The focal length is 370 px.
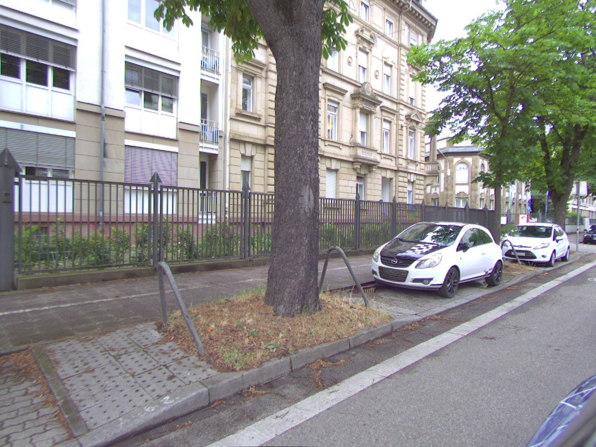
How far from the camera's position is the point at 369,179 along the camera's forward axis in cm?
2433

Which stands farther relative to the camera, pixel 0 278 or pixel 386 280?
pixel 386 280

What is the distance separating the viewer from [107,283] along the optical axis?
22.4 ft

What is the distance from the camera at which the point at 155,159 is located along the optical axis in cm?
1395

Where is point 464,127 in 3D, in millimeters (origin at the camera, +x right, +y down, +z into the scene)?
(5425, -3035, 12446)

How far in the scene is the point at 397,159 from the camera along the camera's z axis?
26.8 m

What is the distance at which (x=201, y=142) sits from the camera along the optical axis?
1540 centimetres

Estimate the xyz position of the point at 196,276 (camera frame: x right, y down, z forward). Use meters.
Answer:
(-2.23, 1.11, 8.02)

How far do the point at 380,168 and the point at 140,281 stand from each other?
20.6 meters

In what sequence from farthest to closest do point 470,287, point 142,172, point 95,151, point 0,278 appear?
point 142,172 → point 95,151 → point 470,287 → point 0,278

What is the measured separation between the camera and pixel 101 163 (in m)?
12.3

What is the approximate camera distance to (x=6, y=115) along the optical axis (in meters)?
10.5

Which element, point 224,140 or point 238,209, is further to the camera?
point 224,140

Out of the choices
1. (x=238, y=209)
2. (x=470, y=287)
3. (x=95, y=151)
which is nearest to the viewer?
(x=470, y=287)

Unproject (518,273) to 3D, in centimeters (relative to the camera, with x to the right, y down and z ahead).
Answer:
(601, 131, 1052)

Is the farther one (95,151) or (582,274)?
(95,151)

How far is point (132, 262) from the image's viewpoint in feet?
25.0

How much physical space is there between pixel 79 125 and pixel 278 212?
10405 millimetres

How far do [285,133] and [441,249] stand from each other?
437 centimetres

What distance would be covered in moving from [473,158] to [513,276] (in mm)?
31422

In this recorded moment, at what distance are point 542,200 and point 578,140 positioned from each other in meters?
52.0

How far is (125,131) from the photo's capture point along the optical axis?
13037 millimetres

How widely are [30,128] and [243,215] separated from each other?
24.4 ft
